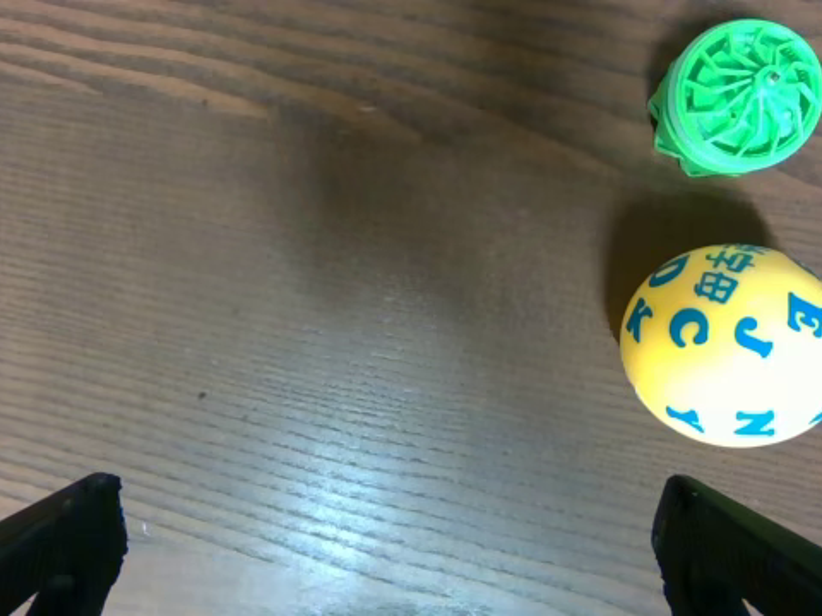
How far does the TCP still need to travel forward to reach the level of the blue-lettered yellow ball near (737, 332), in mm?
about 68 mm

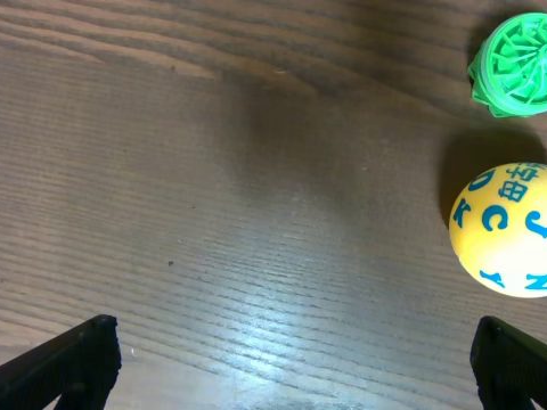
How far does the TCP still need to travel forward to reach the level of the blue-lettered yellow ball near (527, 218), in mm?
about 69 mm

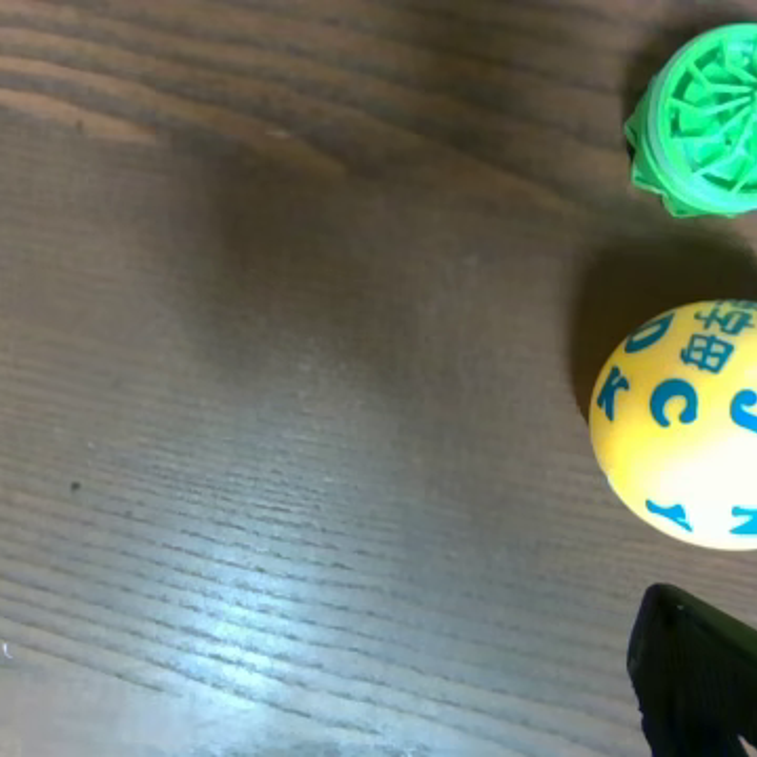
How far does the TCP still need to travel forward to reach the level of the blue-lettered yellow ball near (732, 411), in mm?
about 68 mm

